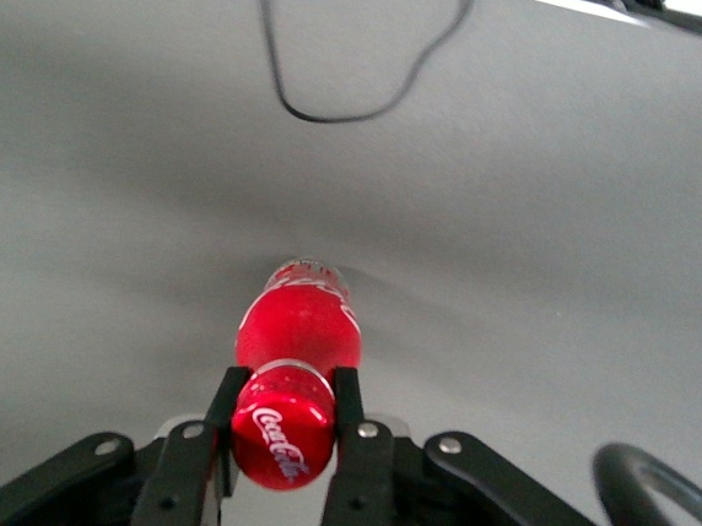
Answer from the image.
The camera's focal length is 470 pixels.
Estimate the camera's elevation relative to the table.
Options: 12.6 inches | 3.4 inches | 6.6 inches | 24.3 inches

12.6 inches

